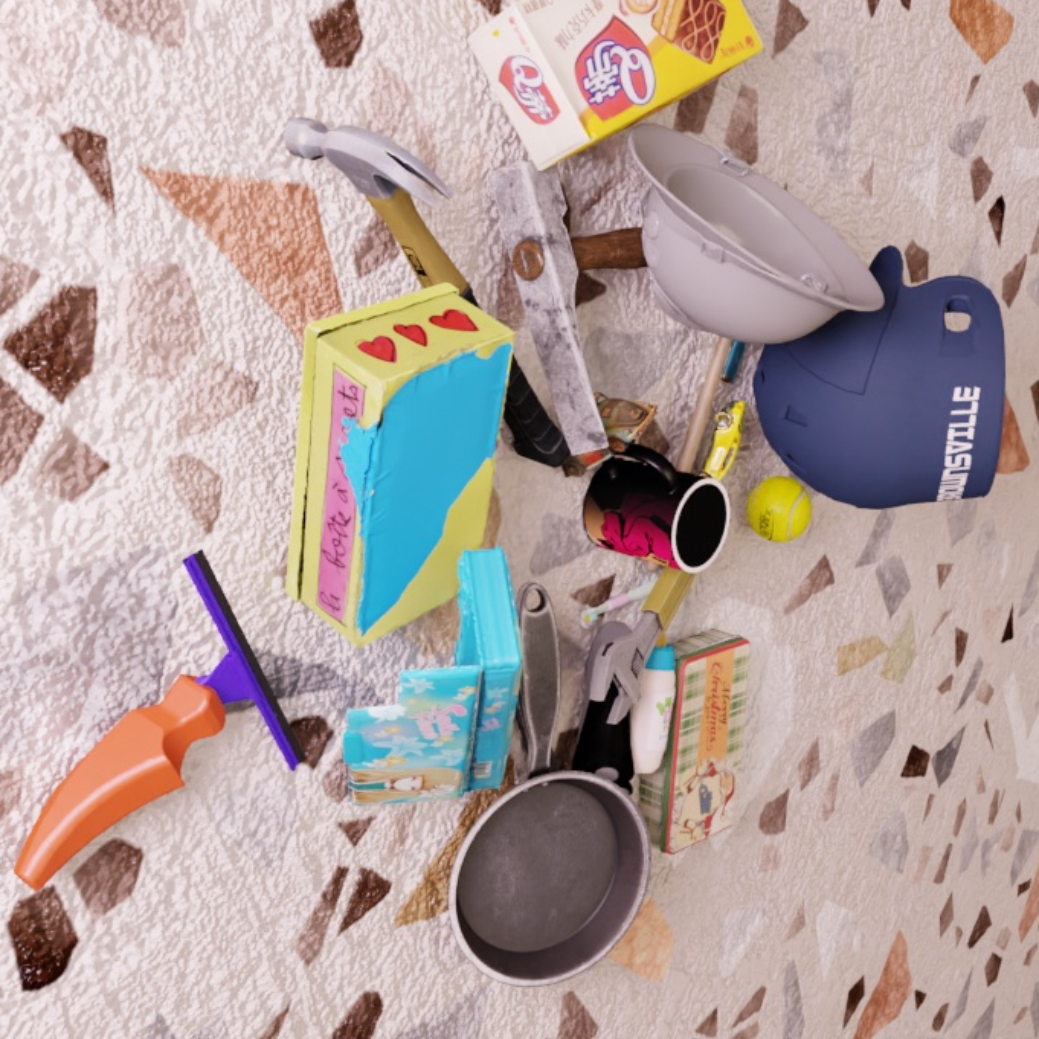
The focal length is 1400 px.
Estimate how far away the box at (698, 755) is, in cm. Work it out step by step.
Edges: (711, 631), (676, 854)
Real span across the view ~ 22.1 cm
Span in the image = sqrt((711 - 676)**2 + (854 - 631)**2) = 226 px
Distance = focal length * real span / span in the image = 1400 * 22.1 / 226 = 136.9 cm
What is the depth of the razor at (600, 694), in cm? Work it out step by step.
Edges: (607, 621), (601, 775)
Real span across the view ~ 13.8 cm
Span in the image = sqrt((607 - 601)**2 + (775 - 621)**2) = 154 px
Distance = focal length * real span / span in the image = 1400 * 13.8 / 154 = 125.5 cm
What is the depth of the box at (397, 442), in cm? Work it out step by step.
Edges: (411, 293), (386, 634)
Real span across the view ~ 22.8 cm
Span in the image = sqrt((411 - 386)**2 + (634 - 293)**2) = 342 px
Distance = focal length * real span / span in the image = 1400 * 22.8 / 342 = 93.3 cm
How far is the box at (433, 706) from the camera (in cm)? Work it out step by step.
Edges: (462, 552), (461, 797)
Real span across the view ~ 17.4 cm
Span in the image = sqrt((462 - 461)**2 + (797 - 552)**2) = 245 px
Distance = focal length * real span / span in the image = 1400 * 17.4 / 245 = 99.4 cm
